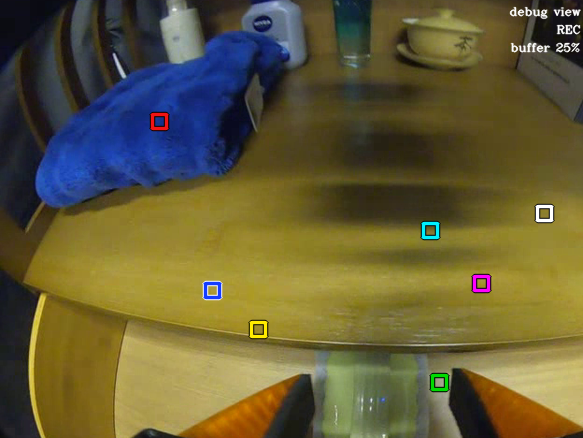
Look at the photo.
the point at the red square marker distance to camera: 0.14 metres
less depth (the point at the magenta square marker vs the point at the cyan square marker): The point at the magenta square marker
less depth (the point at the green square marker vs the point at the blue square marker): The point at the blue square marker
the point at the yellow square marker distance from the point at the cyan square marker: 0.08 metres
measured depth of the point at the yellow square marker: 0.11 metres
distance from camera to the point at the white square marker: 0.11 metres
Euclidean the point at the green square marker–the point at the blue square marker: 0.17 metres
